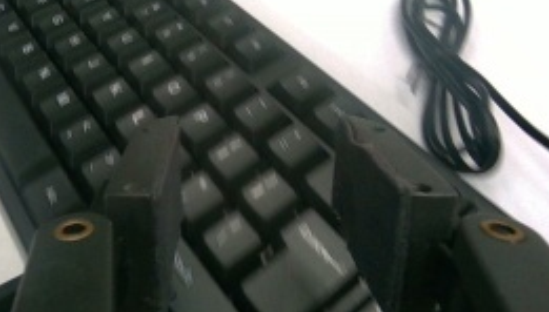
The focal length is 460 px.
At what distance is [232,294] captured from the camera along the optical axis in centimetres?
13.6

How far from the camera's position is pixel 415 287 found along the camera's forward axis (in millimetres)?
80

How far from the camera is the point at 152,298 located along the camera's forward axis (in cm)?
7.6

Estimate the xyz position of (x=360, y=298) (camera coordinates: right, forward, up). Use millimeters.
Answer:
(24, 137, -40)

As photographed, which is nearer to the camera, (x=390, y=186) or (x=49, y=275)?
(x=49, y=275)

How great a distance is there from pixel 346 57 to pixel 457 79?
5.1 centimetres

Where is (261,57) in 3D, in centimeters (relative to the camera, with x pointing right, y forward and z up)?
(-0.6, 18.6, 4.0)

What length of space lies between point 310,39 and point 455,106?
75 millimetres

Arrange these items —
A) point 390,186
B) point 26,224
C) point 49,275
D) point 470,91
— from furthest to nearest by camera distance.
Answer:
point 470,91, point 26,224, point 390,186, point 49,275

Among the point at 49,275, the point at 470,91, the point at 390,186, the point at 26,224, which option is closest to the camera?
the point at 49,275

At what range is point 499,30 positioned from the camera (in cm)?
23.9

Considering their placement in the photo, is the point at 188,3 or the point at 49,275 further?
the point at 188,3

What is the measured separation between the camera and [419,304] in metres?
0.082

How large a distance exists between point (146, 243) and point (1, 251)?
115 millimetres

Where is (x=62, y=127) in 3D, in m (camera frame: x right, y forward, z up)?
(-0.080, 0.164, 0.011)

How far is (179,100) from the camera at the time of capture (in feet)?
0.562

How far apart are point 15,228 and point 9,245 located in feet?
0.049

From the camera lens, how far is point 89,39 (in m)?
0.198

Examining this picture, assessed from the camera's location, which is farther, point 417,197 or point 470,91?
point 470,91

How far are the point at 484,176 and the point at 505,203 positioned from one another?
0.040 feet

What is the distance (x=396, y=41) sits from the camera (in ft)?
0.756

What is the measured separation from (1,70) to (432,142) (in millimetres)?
181

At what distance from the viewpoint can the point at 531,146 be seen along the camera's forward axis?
0.196m
